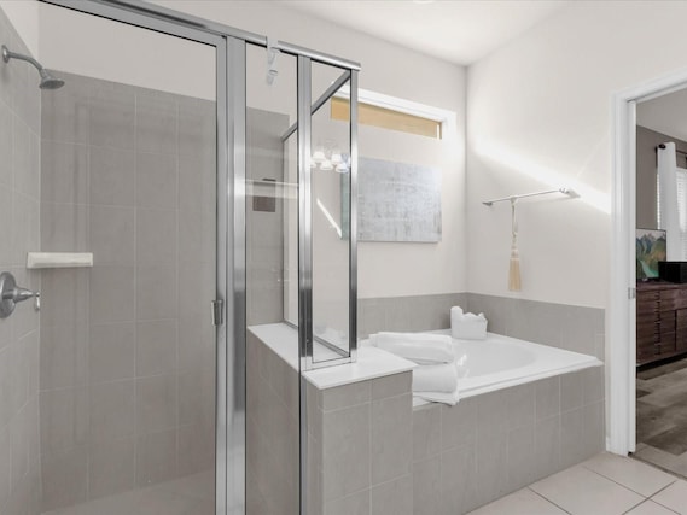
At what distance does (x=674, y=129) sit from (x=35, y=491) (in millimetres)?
5315

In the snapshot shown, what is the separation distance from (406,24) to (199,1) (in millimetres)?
1320

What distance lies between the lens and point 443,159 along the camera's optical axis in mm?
3102

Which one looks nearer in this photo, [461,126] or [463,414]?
[463,414]

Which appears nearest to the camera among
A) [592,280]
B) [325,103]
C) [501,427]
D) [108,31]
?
[108,31]

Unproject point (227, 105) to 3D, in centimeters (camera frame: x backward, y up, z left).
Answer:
(-136, 54, 41)

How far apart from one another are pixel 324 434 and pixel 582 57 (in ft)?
8.60

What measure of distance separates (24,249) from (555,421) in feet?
7.85

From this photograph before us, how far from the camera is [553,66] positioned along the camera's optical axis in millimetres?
2526

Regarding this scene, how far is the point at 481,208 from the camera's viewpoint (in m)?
3.08

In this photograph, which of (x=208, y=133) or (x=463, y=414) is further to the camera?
(x=463, y=414)

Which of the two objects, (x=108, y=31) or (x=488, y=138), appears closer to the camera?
(x=108, y=31)

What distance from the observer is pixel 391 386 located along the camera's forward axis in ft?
4.59

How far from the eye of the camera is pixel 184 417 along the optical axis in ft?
4.59

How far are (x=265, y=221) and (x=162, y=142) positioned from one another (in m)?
0.44

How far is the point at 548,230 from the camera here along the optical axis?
8.43 ft

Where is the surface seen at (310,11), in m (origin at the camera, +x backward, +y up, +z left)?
(-2.49, 1.60, 0.21)

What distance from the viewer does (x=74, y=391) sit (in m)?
1.25

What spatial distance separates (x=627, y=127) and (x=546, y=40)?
0.85 m

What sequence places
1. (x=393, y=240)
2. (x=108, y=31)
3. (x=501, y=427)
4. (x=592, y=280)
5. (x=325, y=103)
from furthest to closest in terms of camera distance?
(x=393, y=240) > (x=592, y=280) > (x=501, y=427) > (x=325, y=103) > (x=108, y=31)

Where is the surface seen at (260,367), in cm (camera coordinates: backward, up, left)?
(-144, -41, 31)

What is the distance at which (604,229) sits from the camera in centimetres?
224

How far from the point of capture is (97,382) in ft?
4.18
